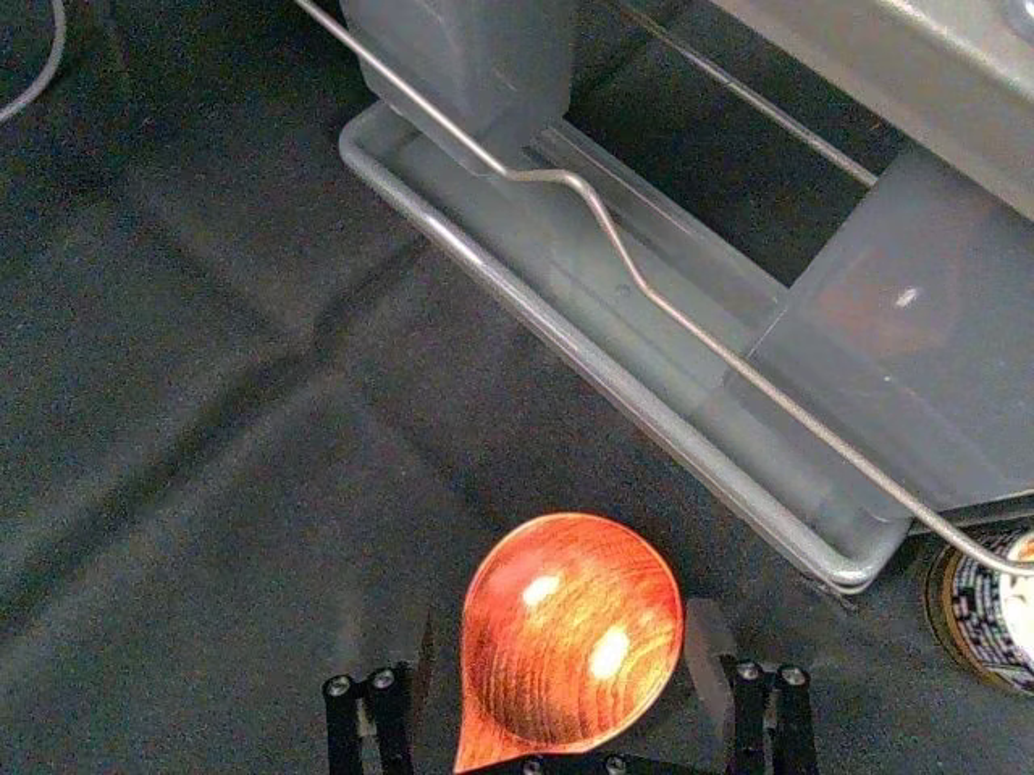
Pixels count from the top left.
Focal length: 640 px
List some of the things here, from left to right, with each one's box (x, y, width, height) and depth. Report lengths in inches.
1. dish drying rack: [296, 0, 738, 594]; 8.6 in
2. patterned can: [926, 531, 108, 165]; 6.6 in

